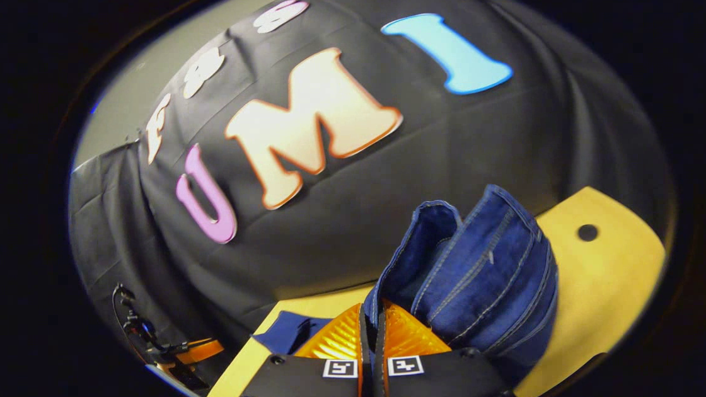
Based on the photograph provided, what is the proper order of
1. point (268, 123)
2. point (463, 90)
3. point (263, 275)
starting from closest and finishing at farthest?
point (463, 90), point (268, 123), point (263, 275)

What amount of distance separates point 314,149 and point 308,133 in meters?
0.04

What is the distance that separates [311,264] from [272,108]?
442mm

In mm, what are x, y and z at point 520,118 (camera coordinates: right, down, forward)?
(322, -195, 264)

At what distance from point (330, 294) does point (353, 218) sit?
28.8 centimetres

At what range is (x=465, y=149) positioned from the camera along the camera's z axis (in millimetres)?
326

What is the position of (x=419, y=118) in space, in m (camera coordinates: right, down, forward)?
(0.116, -0.167, 0.326)

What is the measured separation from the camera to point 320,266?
0.49m

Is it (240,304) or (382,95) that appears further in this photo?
(240,304)

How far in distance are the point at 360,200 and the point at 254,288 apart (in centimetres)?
52.9

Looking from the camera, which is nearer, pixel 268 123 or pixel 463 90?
pixel 463 90

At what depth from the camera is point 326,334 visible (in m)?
0.08

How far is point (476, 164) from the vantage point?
1.083 ft

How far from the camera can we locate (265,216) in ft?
1.55

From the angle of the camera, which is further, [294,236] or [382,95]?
[294,236]

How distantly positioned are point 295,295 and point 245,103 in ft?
2.08

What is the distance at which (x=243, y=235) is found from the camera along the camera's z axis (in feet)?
1.65

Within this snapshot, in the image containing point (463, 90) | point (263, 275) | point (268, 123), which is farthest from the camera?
point (263, 275)

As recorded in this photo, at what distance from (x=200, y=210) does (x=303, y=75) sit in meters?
0.52

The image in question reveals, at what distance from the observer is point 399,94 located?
0.32m

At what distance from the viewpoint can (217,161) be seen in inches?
17.10

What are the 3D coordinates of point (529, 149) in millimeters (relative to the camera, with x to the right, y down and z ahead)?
(354, -128, 282)

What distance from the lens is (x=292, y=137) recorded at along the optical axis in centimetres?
38.9
